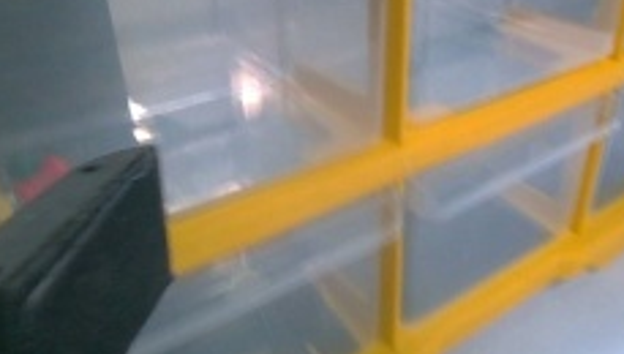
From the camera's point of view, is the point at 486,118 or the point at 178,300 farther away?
It would be the point at 486,118.

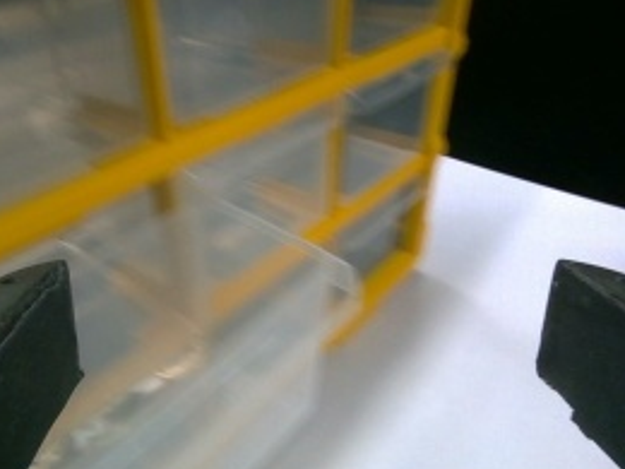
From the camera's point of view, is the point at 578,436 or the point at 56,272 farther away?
It would be the point at 578,436.

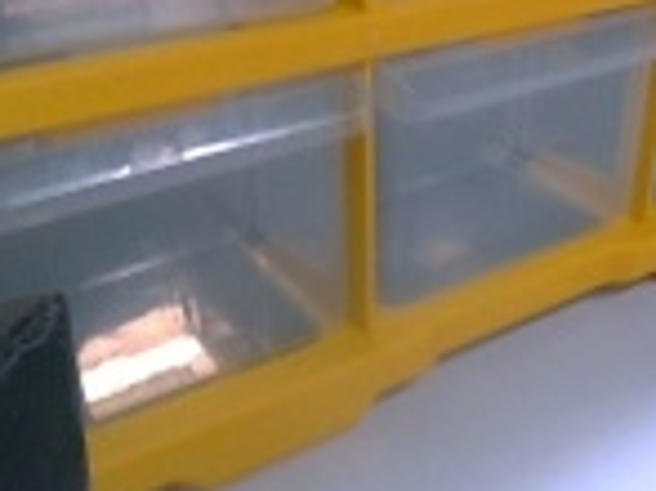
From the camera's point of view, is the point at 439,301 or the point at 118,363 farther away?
It would be the point at 439,301.

